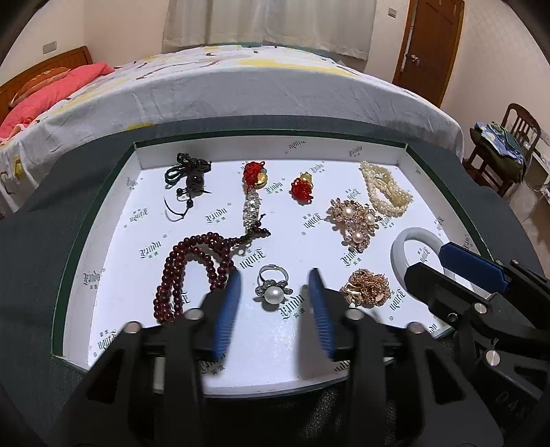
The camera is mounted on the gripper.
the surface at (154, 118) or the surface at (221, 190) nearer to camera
surface at (221, 190)
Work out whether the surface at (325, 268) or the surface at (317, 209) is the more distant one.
surface at (317, 209)
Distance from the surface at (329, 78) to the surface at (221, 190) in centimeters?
31.6
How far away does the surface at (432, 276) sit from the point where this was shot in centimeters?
8.0
